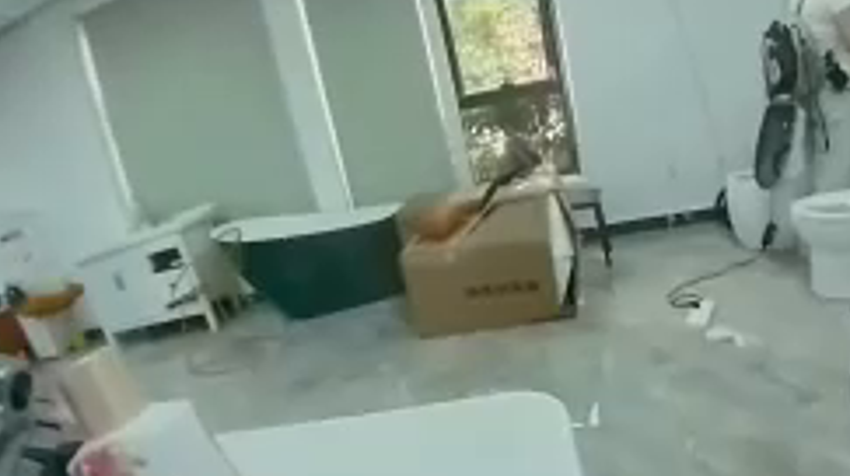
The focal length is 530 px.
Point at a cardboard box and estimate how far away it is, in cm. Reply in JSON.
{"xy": [501, 271], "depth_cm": 242.7}
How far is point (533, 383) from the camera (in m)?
2.091
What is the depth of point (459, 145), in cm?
349.5
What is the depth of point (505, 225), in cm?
235.6
